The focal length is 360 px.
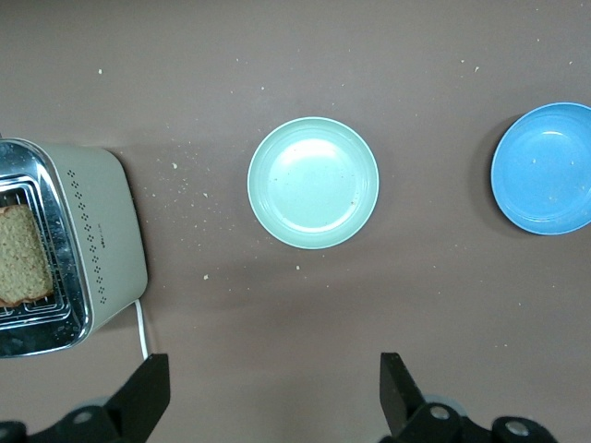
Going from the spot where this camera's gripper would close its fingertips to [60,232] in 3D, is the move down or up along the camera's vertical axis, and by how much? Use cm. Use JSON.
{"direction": "up", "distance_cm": 5.5}

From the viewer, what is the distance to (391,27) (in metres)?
0.525

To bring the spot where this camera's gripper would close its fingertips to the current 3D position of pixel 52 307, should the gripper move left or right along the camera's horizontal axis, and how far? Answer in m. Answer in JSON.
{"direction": "left", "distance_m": 0.273}

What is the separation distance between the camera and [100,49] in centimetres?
53.4

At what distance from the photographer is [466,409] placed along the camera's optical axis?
61.3 centimetres

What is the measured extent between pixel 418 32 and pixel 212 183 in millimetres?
384

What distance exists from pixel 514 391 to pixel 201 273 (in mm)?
568

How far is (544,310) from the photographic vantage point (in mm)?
586

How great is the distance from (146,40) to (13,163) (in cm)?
27.1

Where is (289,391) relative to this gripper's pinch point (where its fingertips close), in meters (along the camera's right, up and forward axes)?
(-0.005, -0.224, 0.448)

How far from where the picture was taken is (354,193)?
1.819 feet

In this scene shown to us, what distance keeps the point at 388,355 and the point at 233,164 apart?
0.455 m

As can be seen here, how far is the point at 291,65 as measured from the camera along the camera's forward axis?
1.755 ft

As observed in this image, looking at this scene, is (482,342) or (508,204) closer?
(508,204)

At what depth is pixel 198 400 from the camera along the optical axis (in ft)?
2.022

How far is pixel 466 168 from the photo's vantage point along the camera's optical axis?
55.3cm

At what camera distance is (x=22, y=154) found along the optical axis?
38.0 cm

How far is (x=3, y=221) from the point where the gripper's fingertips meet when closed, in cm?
39.3

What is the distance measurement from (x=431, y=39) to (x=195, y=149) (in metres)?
0.392

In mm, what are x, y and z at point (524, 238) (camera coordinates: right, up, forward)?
(362, -21, 567)

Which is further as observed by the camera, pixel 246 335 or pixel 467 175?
pixel 246 335

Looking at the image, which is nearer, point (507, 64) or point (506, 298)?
point (507, 64)

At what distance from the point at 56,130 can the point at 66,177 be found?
8.04 inches

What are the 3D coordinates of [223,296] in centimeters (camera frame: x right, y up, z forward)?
(-12.2, -11.8, 58.8)

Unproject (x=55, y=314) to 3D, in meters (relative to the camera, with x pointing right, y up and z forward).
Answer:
(-0.280, -0.103, 0.409)
